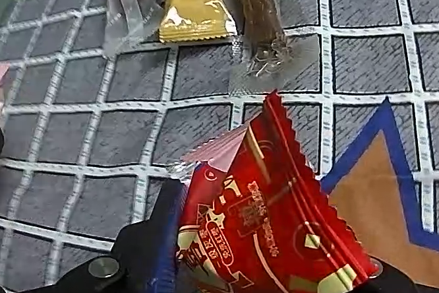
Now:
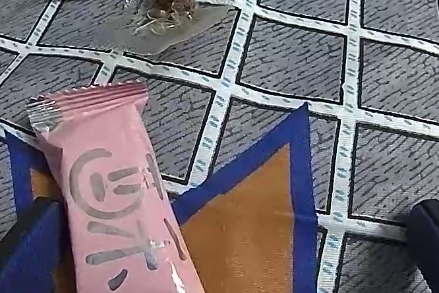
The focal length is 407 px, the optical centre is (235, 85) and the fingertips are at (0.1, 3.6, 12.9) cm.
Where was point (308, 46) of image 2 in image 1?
[377, 50]
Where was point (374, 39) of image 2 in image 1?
[424, 31]
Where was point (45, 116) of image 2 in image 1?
[210, 154]
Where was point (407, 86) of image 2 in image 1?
out of view
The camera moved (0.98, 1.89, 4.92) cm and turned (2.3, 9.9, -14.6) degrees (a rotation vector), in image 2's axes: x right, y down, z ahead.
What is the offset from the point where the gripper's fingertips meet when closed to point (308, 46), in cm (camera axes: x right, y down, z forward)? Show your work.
In image 1: (377, 50)
Lens distortion: small
Without the rotation = (377, 50) rotated by (-2.3, -9.9, 14.6) degrees = (304, 94)
Parallax in y = 94 − 46 = 48 px
Pixels from centre = 94 − 85 = 9 px
Depth = (focal length × move down − pixels from centre × move ahead) / parallax = (407 × 1.89 − 9 × 4.92) / 48 = (769.23 − 44.28) / 48 = 724.95 / 48 = 15.1 cm
Right of the camera = (x − centre x) × depth / focal length = (308 − 235) × 15.1 / 407 = 2.7 cm
Down from the camera = (y − centre y) × depth / focal length = (46 − 85) × 15.1 / 407 = -1.4 cm
Offset = (right, down, depth) − fingertips = (2.7, -1.4, 15.1) − (0.1, 3.6, 12.9) = (2.6, -5.0, 2.2) cm
Between the fingers? no
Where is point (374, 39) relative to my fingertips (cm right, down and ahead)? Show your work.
In image 1: (424, 31)
Lens distortion: noticeable, but triangulation still works here
Without the rotation = (424, 31) rotated by (-2.3, -9.9, 14.6) degrees = (349, 88)
Parallax in y = 88 − 39 = 49 px
Pixels from centre = 88 − 85 = 3 px
Depth = (focal length × move down − pixels from centre × move ahead) / parallax = (407 × 1.89 − 3 × 4.92) / 49 = (769.23 − 14.76) / 49 = 754.47 / 49 = 15.4 cm
Right of the camera ≈ 5.5 cm
Down from the camera ≈ -1.8 cm
Offset = (right, down, depth) − fingertips = (5.5, -1.8, 15.4) − (0.1, 3.6, 12.9) = (5.4, -5.4, 2.5) cm
Between the fingers? no
